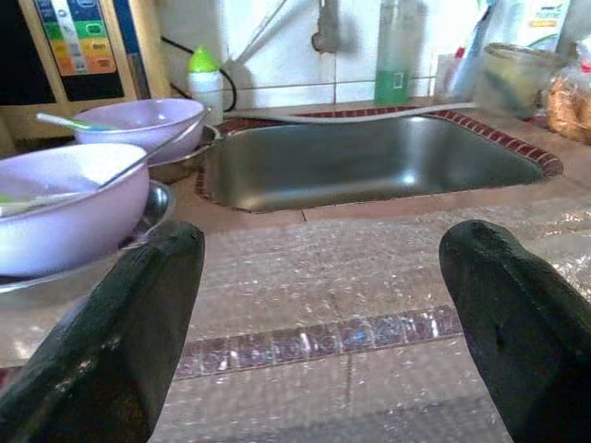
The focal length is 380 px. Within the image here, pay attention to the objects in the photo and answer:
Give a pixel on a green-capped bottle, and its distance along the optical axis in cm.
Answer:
(208,83), 55.0 cm

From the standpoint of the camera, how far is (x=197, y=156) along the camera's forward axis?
0.409 meters

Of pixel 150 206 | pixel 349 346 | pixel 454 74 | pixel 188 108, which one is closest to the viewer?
pixel 349 346

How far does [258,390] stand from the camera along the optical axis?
21.5 cm

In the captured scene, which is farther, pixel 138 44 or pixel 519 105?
pixel 519 105

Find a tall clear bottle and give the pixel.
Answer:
(394, 55)

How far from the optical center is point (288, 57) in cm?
65.5

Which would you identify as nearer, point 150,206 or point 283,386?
point 283,386

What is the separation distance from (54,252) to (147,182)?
7.8 cm

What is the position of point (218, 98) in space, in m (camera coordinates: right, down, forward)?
(-0.123, -0.188, 0.573)

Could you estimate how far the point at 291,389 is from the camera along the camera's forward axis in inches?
8.58

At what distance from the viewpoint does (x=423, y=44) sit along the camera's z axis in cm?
68.7

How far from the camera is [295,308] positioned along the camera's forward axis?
0.751 feet

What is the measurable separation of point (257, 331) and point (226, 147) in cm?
41.4

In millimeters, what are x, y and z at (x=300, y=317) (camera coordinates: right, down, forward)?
(1, 59, 223)

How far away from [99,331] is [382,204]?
0.993 feet

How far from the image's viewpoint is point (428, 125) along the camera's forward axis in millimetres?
638

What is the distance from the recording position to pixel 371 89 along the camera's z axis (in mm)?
707

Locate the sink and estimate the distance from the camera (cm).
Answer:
(369, 162), 67.1 cm
